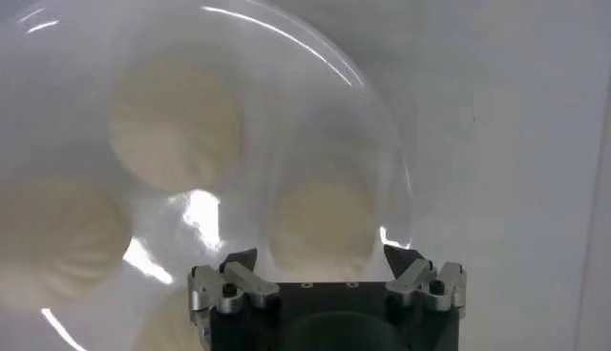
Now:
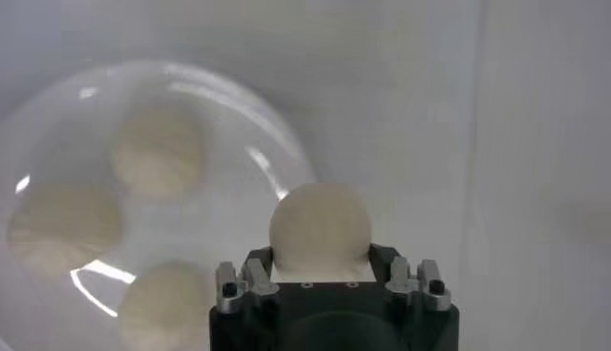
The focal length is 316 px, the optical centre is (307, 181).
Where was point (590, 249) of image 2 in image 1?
out of view
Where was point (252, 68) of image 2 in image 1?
[303, 7]
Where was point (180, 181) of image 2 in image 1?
[208, 169]
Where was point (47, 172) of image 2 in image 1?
[20, 158]
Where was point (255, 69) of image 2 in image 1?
[307, 8]
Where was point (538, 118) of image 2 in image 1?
out of view
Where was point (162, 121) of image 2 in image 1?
[180, 84]
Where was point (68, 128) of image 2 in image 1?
[46, 94]
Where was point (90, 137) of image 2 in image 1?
[79, 108]
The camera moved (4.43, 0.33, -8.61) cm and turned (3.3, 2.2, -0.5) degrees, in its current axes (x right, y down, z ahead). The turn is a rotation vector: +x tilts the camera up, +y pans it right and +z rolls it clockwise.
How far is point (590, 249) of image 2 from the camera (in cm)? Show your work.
Match in image 1: out of view, so can't triangulate
Depth by eye ≈ 30.1 cm
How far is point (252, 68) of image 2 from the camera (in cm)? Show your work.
Match in image 1: (303, 7)
Lens distortion: small
With the camera's turn undone = (303, 7) rotated by (-3.3, -2.2, 0.5) degrees = (293, 30)
Parallax in x = 293 - 252 = 41 px
Pixels from centre = 293 - 307 = -14 px
Depth = (focal length × move right - pixels from centre × move ahead) / parallax = (316 × 4.43 - (-14) × (-8.61)) / 41 = (1399.88 - 120.54) / 41 = 1279.34 / 41 = 31.2 cm
